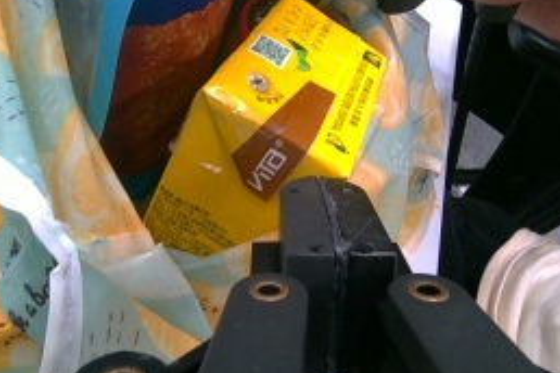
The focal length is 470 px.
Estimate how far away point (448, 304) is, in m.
0.068
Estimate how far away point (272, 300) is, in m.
0.070
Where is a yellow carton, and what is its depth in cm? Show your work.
Position in the image: (283, 107)
Edges: (196, 96), (311, 174)
Apparent size = sqrt((311 - 196)^2 + (174 - 96)^2) = 139 px
Physical size ≈ 3.3 cm
Depth = focal length * physical size / apparent size = 470 * 3.3 / 139 = 11.2 cm
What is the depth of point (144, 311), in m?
0.109
